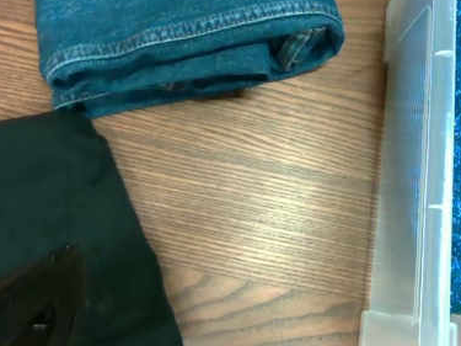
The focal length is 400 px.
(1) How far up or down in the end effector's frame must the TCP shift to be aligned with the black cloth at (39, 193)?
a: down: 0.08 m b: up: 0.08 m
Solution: a
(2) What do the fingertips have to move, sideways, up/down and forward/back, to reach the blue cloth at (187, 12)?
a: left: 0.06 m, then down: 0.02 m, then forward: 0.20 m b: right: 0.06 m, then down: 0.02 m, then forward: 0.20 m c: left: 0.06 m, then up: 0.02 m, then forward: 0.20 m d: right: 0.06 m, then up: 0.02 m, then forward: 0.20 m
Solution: c
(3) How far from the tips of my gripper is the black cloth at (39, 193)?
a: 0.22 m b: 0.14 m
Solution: a
